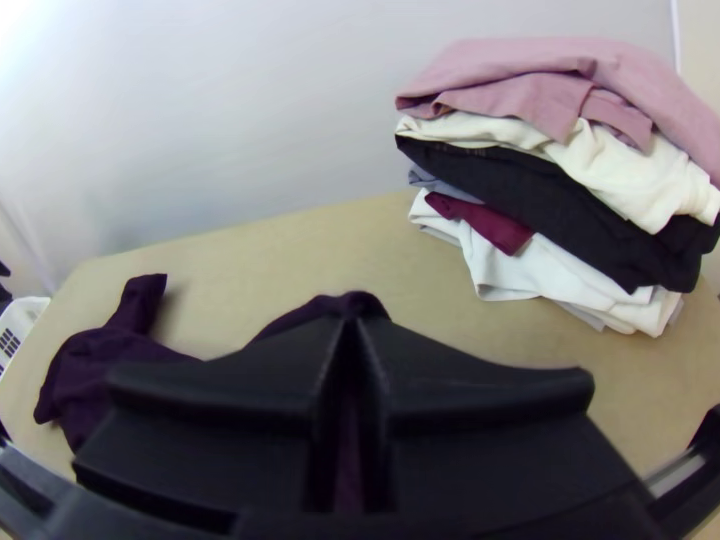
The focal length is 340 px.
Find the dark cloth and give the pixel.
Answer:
[339,304]

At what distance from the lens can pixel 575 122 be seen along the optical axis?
19.2cm

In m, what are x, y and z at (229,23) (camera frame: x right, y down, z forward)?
(-0.212, -0.391, 0.418)

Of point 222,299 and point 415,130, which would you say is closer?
point 415,130

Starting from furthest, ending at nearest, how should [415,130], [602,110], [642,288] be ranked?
[415,130] → [642,288] → [602,110]

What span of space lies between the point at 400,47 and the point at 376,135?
0.157 m

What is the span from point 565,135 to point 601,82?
2.06 inches

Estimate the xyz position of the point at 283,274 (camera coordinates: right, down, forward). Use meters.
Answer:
(-0.100, 0.007, 0.445)

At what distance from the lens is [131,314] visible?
413 millimetres

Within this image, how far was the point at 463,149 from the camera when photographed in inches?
11.81

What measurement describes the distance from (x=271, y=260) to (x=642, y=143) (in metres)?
0.454

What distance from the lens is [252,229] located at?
563 millimetres

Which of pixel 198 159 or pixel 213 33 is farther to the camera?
pixel 198 159

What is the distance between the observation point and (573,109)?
0.615 ft

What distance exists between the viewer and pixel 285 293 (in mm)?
417

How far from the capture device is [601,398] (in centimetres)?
20.8

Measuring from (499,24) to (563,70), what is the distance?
322 mm

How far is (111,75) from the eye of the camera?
46.2cm
